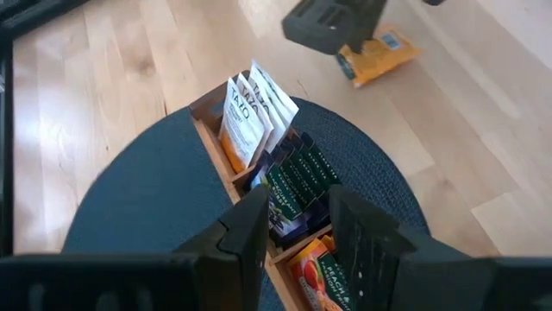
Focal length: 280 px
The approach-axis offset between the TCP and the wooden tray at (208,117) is one hundred seventy-eight millimetres.
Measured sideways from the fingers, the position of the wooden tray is seventy-eight millimetres left.
